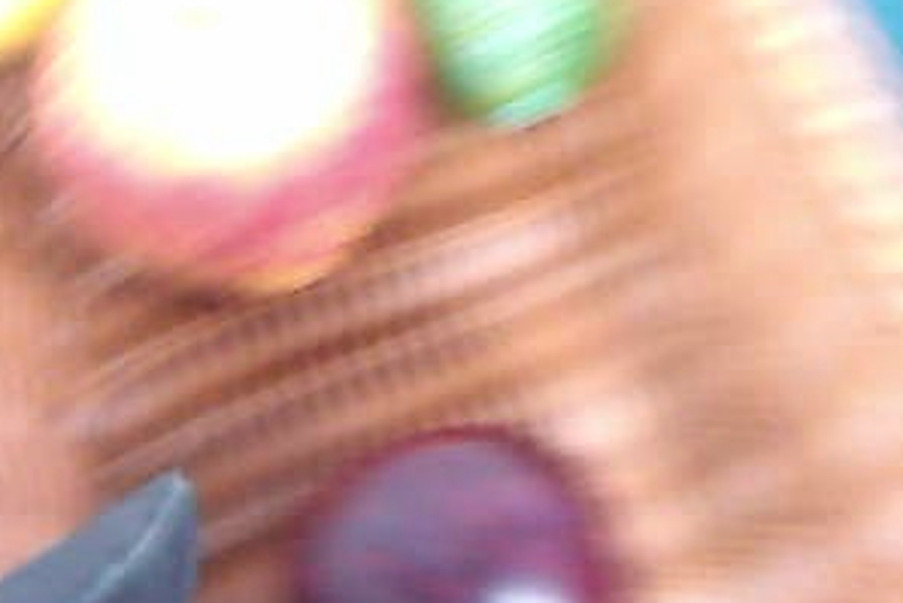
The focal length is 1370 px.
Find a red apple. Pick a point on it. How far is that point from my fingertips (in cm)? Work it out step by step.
Where the fingertips would meet: at (594, 508), depth ≈ 12.3 cm
Red apple: at (234, 98), depth ≈ 24.8 cm
Ahead = object depth − fingertip depth = 24.8 − 12.3 = 12.5 cm
Right of the fingertips ≈ -6.4 cm
Down from the fingertips ≈ -4.4 cm
Distance = √(ahead² + right² + down²) = √(12.5² + (-6.4)² + (-4.4)²) = 14.7 cm
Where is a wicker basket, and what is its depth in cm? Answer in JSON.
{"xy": [731, 283], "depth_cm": 29.4}
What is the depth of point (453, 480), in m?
0.225
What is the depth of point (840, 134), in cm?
26.3
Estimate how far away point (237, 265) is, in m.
0.263
